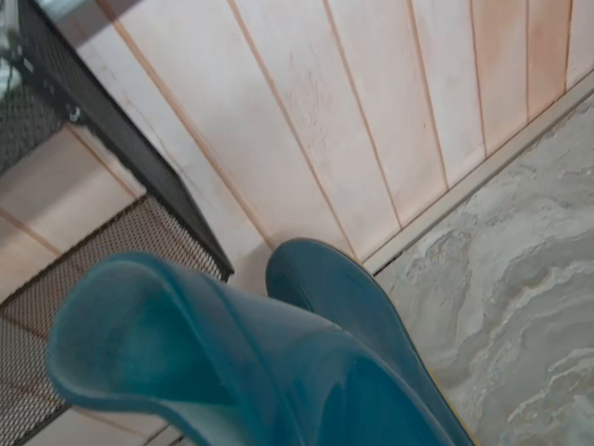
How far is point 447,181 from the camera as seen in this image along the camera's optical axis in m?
0.51

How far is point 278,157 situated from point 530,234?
10.77 inches

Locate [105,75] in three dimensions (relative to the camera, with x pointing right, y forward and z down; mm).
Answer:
(-127, 287, -91)

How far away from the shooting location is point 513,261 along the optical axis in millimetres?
413

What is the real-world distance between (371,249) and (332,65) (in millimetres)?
218

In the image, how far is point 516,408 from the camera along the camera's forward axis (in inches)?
13.37

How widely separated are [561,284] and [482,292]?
0.07 metres

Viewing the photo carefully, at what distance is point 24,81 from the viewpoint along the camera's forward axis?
0.13m

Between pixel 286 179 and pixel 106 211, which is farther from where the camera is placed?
pixel 286 179

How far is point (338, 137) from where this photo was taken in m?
0.40

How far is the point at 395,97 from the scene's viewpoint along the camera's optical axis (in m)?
0.41

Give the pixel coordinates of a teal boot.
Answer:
(181, 359)

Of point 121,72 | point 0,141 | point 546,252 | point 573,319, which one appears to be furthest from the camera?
point 546,252

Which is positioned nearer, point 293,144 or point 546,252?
point 293,144

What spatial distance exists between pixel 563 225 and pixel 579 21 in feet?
0.77

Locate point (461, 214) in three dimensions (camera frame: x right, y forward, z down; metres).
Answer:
(0.188, 0.465, -0.008)

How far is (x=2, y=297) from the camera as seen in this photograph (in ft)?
1.06

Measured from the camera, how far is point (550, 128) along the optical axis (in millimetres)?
496
